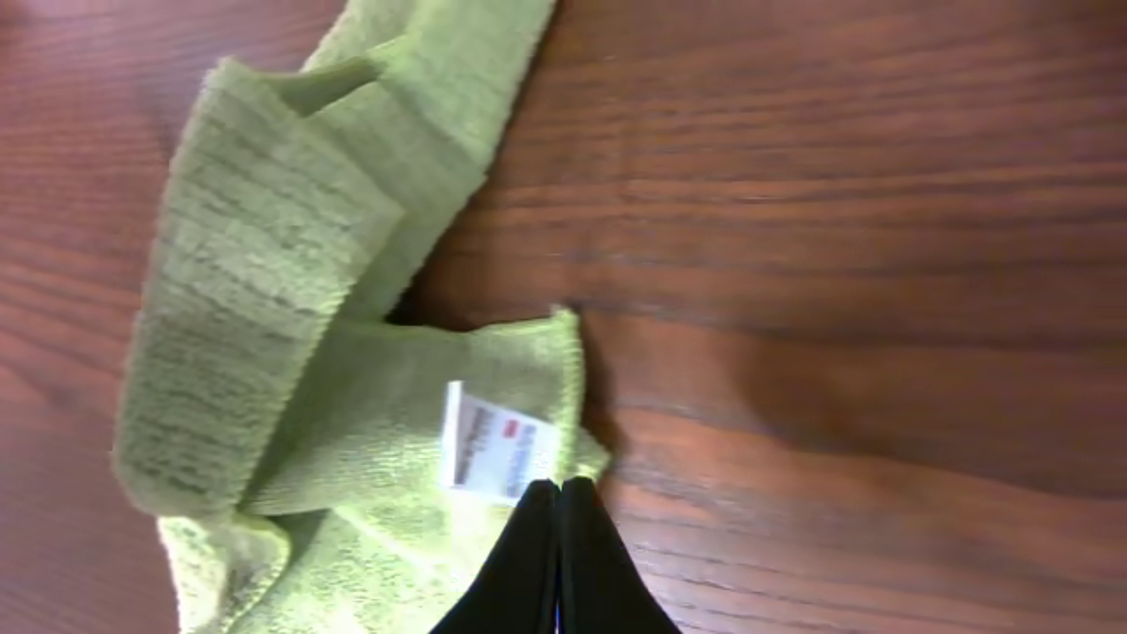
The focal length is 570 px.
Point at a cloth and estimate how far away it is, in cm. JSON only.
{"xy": [266, 354], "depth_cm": 13.5}
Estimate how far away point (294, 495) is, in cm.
14.5
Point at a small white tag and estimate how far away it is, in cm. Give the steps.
Location: (485, 442)
Endpoints: (492, 502), (502, 408)
Apparent size = √((502 - 492)² + (502 - 408)²) = 95 px
True size ≈ 2.2 cm
Distance = focal length · true size / apparent size = 570 · 2.2 / 95 = 13.2 cm
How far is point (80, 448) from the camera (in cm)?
23.9
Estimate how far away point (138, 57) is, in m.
0.26
